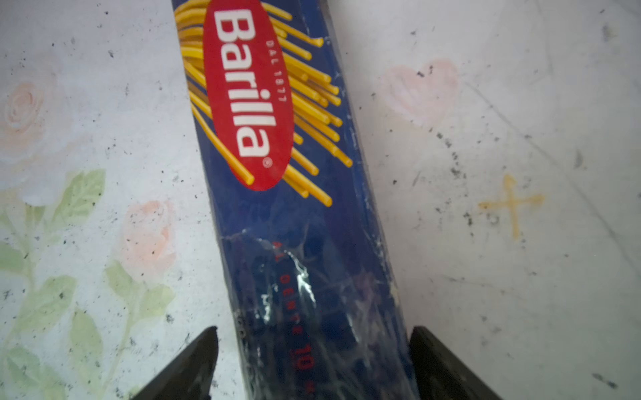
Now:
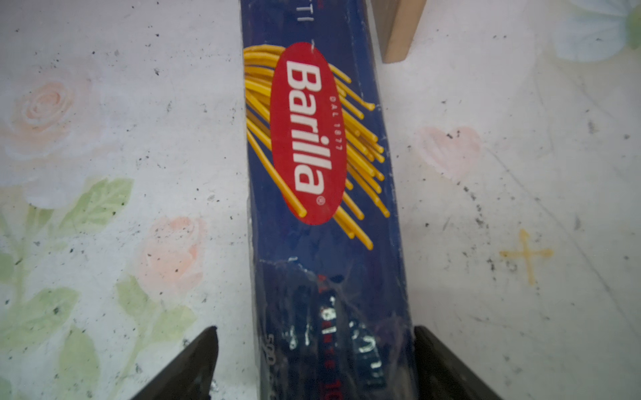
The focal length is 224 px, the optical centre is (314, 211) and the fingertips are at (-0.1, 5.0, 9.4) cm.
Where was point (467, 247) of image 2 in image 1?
[440, 202]
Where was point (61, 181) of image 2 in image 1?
[46, 179]
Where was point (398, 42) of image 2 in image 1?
out of view
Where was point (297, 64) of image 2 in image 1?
[226, 12]
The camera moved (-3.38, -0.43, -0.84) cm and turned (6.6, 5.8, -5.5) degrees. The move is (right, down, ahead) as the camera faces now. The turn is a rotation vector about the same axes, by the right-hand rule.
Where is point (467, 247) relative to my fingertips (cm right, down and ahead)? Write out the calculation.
Match in image 1: (440, 202)
Lens distortion: small
Without the rotation = (440, 202) rotated by (-6.6, -5.8, 5.5) degrees = (411, 238)
Shift in x = 411 - 467 = -56 px
Pixels from centre = 411 - 314 = 97 px
Depth = (focal length * move right - pixels from centre * move ahead) / shift = (224 * (-3.38) - 97 * (-0.84)) / (-56) = (-757.12 - (-81.48)) / (-56) = -675.64 / (-56) = 12.1 cm
Right of the camera = (x - centre x) * depth / focal length = (467 - 314) * 12.1 / 224 = 8.3 cm
Down from the camera = (y - centre y) * depth / focal length = (247 - 211) * 12.1 / 224 = 1.9 cm
From the fingertips = (right, down, depth) - fingertips = (8.3, 1.9, 12.1) - (-0.1, 5.0, 9.4) = (8.4, -3.1, 2.7) cm
If I closed now, would that point be between the fingertips? no
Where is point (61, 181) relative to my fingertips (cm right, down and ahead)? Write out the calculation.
Match in image 1: (46, 179)
Lens distortion: small
Without the rotation = (46, 179) rotated by (-6.6, -5.8, 5.5) degrees = (-7, 173)
Shift in x = -7 - 61 = -68 px
Pixels from centre = -7 - 314 = -321 px
Depth = (focal length * move right - pixels from centre * move ahead) / shift = (224 * (-3.38) - (-321) * (-0.84)) / (-68) = (-757.12 - 269.64) / (-68) = -1026.76 / (-68) = 15.1 cm
Right of the camera = (x - centre x) * depth / focal length = (61 - 314) * 15.1 / 224 = -17.1 cm
Down from the camera = (y - centre y) * depth / focal length = (181 - 211) * 15.1 / 224 = -2.0 cm
From the fingertips = (right, down, depth) - fingertips = (-17.1, -2.0, 15.1) - (-0.1, 5.0, 9.4) = (-17.0, -7.0, 5.7) cm
If I closed now, would that point be between the fingertips? no
